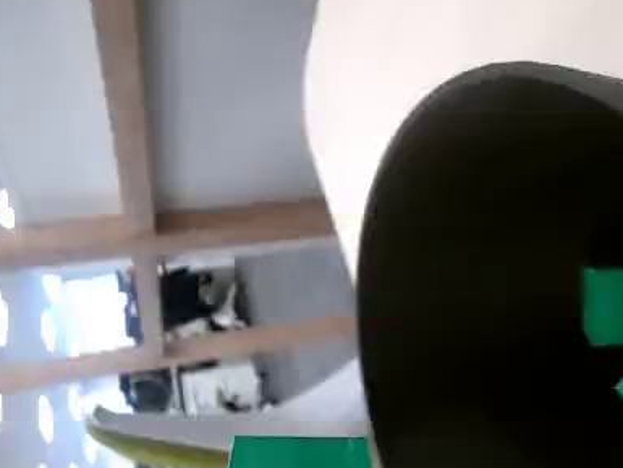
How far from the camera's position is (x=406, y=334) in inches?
7.37

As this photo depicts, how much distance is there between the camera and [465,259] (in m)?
0.183

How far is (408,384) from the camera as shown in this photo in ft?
0.620

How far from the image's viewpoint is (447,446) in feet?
0.609

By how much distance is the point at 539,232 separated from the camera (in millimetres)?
182

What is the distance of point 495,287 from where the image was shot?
189 mm

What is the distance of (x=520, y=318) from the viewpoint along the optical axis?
193 millimetres

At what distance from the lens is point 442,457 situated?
0.183 m
